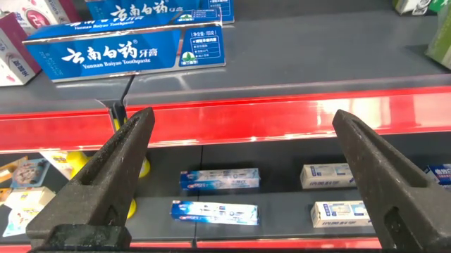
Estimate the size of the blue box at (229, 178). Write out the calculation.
Actual span ≈ 20.8 cm
Endpoints: (180, 181), (258, 177)
Span in pixels = sqrt((258 - 180)^2 + (181 - 177)^2) = 78 px
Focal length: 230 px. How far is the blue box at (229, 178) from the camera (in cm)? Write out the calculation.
Distance from the camera = focal length * actual span / span in pixels = 230 * 20.8 / 78 = 61.3 cm
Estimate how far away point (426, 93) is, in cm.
19.5
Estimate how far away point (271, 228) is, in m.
0.535
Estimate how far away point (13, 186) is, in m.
0.673
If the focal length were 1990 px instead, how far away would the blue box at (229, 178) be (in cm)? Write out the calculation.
Distance from the camera = focal length * actual span / span in pixels = 1990 * 20.8 / 78 = 530.7 cm
